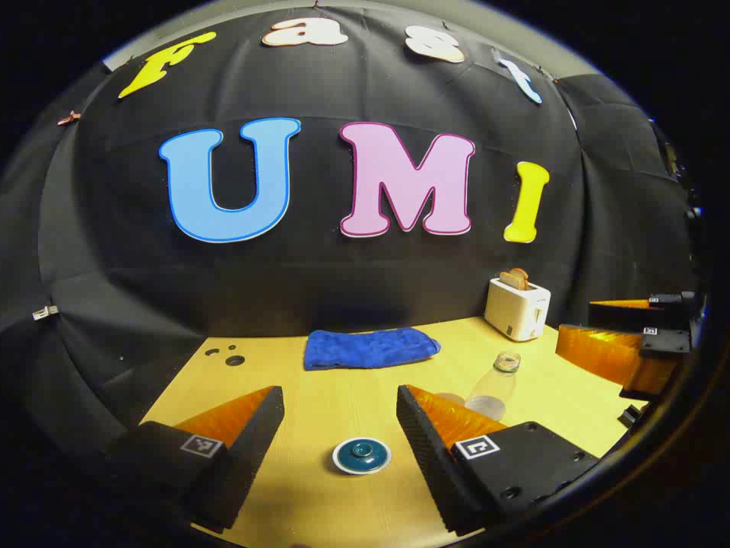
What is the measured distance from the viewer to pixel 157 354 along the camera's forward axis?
19.91 inches

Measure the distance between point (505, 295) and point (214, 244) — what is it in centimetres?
78.6

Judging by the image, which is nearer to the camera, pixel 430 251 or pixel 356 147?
pixel 356 147

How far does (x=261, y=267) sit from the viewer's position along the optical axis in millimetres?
538

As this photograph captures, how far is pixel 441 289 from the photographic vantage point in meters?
0.67

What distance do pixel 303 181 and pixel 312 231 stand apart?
13.1 cm

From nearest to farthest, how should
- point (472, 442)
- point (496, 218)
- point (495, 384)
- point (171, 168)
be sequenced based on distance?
point (472, 442)
point (495, 384)
point (171, 168)
point (496, 218)

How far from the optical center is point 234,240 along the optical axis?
0.48 m

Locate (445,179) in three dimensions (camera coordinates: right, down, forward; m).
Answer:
(0.202, -0.261, 0.534)

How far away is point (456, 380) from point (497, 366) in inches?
10.55

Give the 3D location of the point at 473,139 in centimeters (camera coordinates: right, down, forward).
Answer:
(30.5, -40.8, 51.8)

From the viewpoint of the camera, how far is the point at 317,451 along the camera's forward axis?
11.34 inches

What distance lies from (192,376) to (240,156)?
2.013ft

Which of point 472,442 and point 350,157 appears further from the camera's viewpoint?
point 350,157

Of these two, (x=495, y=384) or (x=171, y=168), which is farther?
(x=171, y=168)

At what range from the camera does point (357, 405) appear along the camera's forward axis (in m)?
0.41

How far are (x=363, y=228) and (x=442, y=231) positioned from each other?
8.11 inches

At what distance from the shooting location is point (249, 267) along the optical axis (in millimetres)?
530

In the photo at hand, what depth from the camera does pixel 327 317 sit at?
642 mm

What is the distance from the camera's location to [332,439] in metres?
0.32

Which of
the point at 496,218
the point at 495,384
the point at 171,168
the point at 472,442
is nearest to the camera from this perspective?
the point at 472,442

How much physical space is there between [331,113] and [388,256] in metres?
0.41

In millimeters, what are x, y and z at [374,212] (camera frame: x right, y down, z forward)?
(24, -158, 540)
